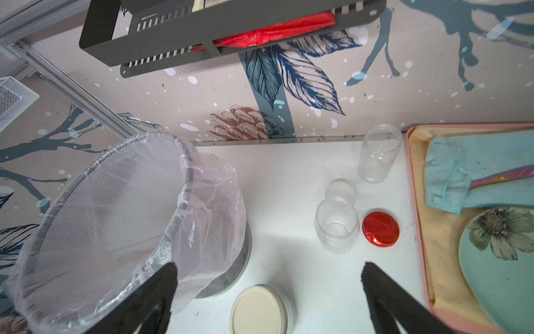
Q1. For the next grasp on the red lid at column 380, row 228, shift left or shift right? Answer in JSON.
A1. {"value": "right"}

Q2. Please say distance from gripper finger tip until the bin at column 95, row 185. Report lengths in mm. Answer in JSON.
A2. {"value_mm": 359}

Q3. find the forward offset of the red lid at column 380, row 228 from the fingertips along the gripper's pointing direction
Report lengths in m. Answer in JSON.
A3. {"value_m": 0.218}

